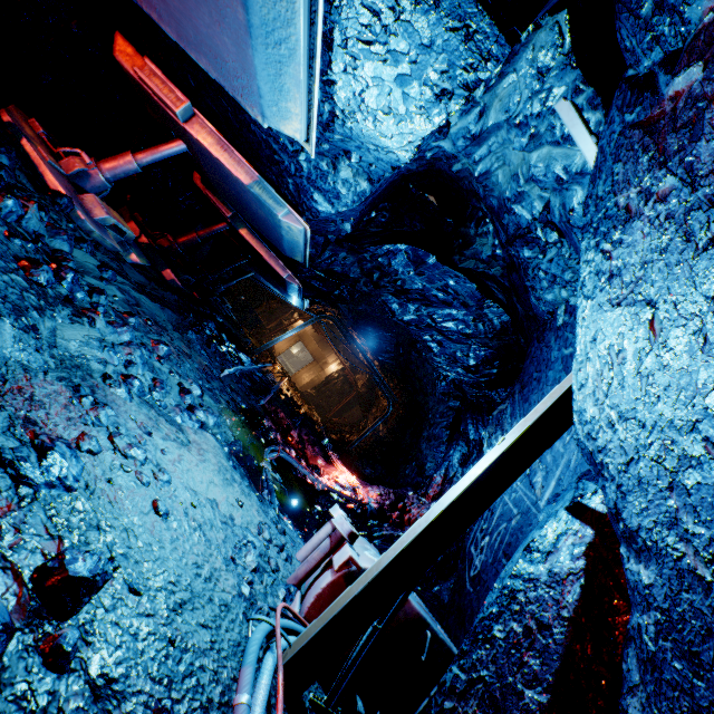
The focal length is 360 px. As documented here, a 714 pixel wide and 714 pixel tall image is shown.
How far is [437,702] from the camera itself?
2320 mm

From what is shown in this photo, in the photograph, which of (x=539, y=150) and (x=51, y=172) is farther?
(x=51, y=172)

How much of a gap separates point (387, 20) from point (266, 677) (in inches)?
132

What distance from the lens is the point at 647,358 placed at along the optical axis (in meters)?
1.44

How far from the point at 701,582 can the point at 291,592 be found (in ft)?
8.54

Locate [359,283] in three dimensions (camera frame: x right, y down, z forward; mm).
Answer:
(54, -1419, 6934)

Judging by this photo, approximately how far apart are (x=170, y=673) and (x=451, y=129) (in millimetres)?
4156

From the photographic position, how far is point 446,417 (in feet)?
33.7

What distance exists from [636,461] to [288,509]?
14.5ft

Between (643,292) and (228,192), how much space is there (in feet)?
17.7

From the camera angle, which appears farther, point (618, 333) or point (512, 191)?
point (512, 191)

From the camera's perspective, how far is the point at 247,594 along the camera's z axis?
231cm

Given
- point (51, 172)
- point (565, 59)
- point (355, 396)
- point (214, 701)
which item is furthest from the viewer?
point (355, 396)

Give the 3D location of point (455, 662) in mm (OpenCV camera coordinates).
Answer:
(653, 2018, 2361)

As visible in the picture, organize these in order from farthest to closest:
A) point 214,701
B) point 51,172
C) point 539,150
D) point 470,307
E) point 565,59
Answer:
point 470,307
point 51,172
point 539,150
point 565,59
point 214,701

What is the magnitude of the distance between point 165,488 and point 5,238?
2.01 m

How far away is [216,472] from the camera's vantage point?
3.20 metres

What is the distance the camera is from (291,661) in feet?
6.77

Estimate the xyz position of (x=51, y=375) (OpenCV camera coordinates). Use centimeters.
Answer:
(-174, 10, 204)

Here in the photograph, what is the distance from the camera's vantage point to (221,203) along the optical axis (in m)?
7.03

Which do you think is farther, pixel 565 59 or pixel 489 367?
pixel 489 367

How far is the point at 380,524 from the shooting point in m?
6.94

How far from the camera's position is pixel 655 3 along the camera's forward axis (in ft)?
4.99
